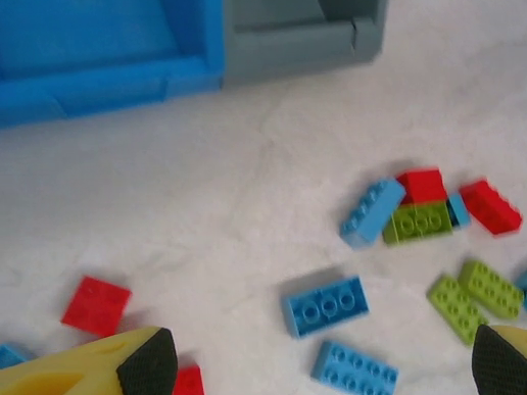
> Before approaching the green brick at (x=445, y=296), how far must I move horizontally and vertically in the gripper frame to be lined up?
Right by 115 millimetres, down by 172 millimetres.
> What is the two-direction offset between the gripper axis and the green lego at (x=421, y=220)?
Right by 91 millimetres, down by 108 millimetres.
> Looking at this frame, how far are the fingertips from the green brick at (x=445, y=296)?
303 millimetres.
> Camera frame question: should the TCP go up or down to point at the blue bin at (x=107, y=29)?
Up.
